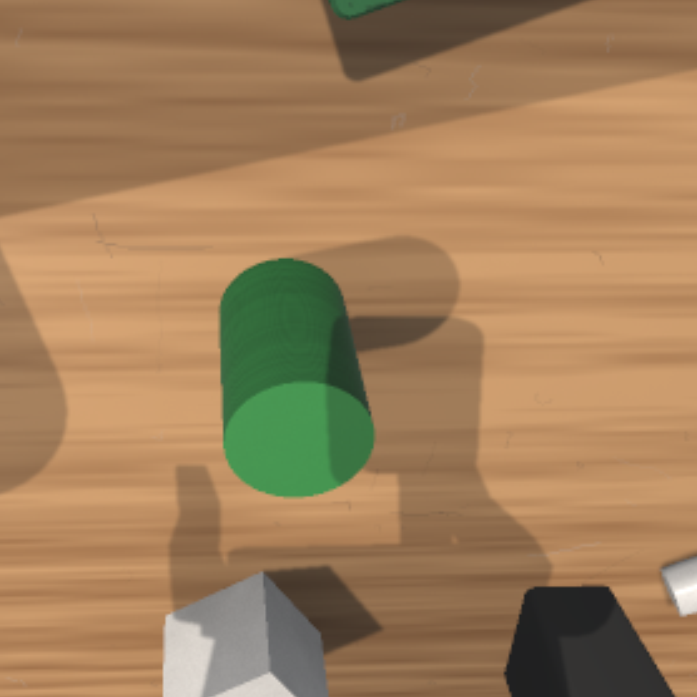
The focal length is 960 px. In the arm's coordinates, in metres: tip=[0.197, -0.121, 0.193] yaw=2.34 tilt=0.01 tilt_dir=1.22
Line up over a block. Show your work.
Block: pixel (244, 675)
Where the gripper would land: (190, 88)
Gap right in the image ≈ 0.012 m
Gap up in the image ≈ -0.160 m
Image right, in the arm's axes = (cos(yaw), sin(yaw)) = (cos(2.34), sin(2.34)) = (-0.696, 0.718)
Image up, in the arm's axes = (-sin(yaw), cos(yaw)) = (-0.718, -0.696)
Move = gap right × image right + gap up × image up = 0.012 × (-0.696, 0.718) + (-0.160) × (-0.718, -0.696) = (0.107, 0.120) m
New position = tip + move = (0.197, -0.121) + (0.107, 0.120) = (0.304, -0.001) m
Distance to move = √(0.107² + 0.120²) = 0.161 m
Lined up before moving (within 0.02 m)? 0.161 ≥ 0.02, so no
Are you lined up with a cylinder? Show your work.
Cylinder: pixel (292, 382)
Where the gripper would land: (190, 88)
Gap right in the image ≈ 0.021 m
Gap up in the image ≈ -0.044 m
Image right, in the arm's axes = (cos(yaw), sin(yaw)) = (cos(2.34), sin(2.34)) = (-0.696, 0.718)
Image up, in the arm's axes = (-sin(yaw), cos(yaw)) = (-0.718, -0.696)
Move = gap right × image right + gap up × image up = 0.021 × (-0.696, 0.718) + (-0.044) × (-0.718, -0.696) = (0.017, 0.046) m
New position = tip + move = (0.197, -0.121) + (0.017, 0.046) = (0.214, -0.075) m
Distance to move = √(0.017² + 0.046²) = 0.049 m
Lined up (within 0.02 m)? 0.049 ≥ 0.02, so no
